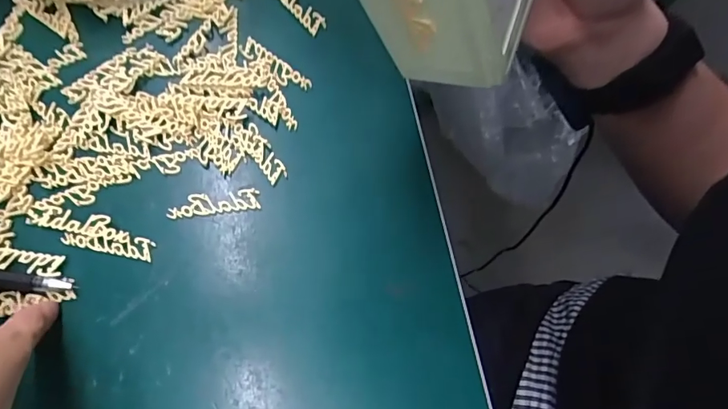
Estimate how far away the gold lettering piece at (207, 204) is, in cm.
28.9
